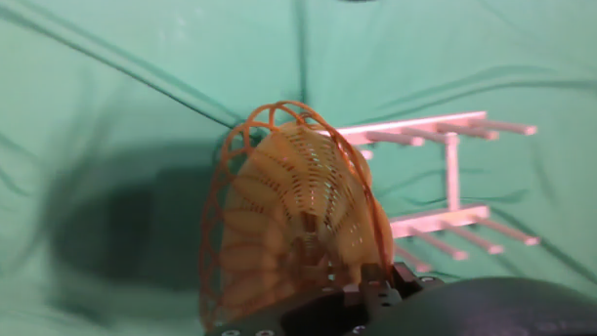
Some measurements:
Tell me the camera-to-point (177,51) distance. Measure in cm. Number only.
42.3
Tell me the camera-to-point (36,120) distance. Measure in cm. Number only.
40.1
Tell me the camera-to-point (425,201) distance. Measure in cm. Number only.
53.0
